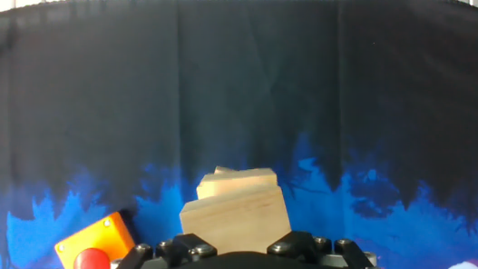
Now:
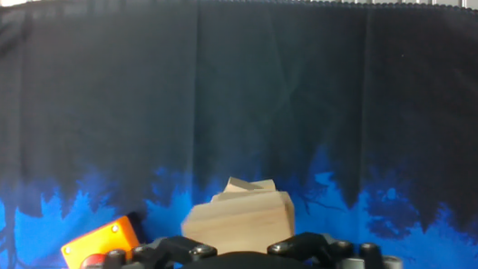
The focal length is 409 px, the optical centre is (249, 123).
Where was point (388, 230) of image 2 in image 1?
[371, 210]
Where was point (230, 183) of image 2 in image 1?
[218, 171]
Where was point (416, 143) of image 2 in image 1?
[392, 125]
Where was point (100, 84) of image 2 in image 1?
[85, 86]
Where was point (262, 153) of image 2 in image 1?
[247, 143]
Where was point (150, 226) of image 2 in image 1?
[141, 222]
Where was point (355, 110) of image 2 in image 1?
[332, 97]
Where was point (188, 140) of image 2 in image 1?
[174, 135]
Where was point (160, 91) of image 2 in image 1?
[145, 89]
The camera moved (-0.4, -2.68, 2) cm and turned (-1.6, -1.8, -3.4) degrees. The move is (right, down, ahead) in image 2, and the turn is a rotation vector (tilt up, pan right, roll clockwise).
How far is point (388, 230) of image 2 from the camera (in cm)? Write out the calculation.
In image 1: (371, 210)
Lens distortion: small
Without the rotation = (371, 210) rotated by (1.6, 1.8, 3.4) degrees = (379, 206)
Disparity in y = 206 - 230 = -24 px
Pixels from centre = 206 - 123 = 83 px
Depth = (focal length * move down - pixels from centre * move ahead) / disparity = (409 * (-2.68) - 83 * 2) / (-24) = (-1096.12 - 166) / (-24) = -1262.12 / (-24) = 52.6 cm
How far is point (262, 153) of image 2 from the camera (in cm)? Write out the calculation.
In image 1: (247, 143)
Lens distortion: small
Without the rotation = (247, 143) rotated by (1.6, 1.8, 3.4) degrees = (259, 132)
Disparity in y = 132 - 153 = -21 px
Pixels from centre = 132 - 123 = 9 px
Depth = (focal length * move down - pixels from centre * move ahead) / disparity = (409 * (-2.68) - 9 * 2) / (-21) = (-1096.12 - 18) / (-21) = -1114.12 / (-21) = 53.1 cm
